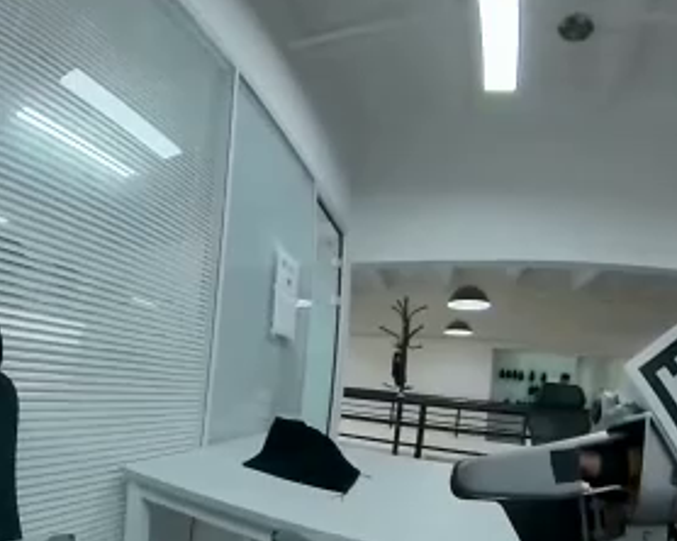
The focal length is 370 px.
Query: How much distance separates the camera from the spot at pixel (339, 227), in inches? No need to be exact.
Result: Its depth is about 130 inches.
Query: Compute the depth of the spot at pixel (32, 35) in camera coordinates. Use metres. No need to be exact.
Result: Depth: 0.62 metres.
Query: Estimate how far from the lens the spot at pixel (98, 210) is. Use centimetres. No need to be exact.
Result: Roughly 79 centimetres from the viewpoint.
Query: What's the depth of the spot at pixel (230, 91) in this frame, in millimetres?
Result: Looks like 1567 millimetres.
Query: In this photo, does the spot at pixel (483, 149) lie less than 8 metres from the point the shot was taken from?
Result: Yes.
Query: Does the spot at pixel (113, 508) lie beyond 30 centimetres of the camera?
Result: Yes.
